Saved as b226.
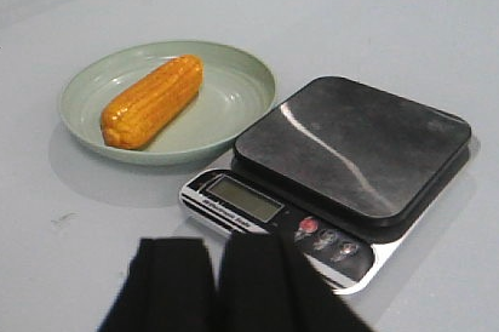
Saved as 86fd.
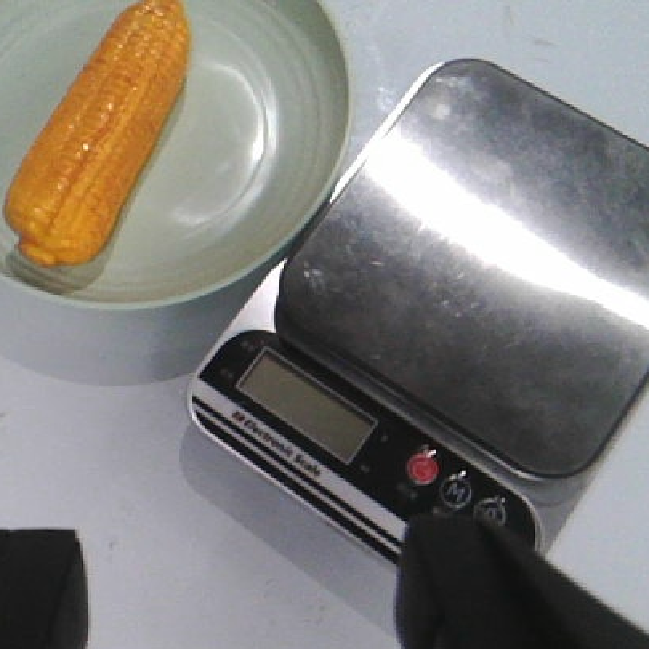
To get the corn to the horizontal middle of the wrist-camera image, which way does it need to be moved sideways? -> right
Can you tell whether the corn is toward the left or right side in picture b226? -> left
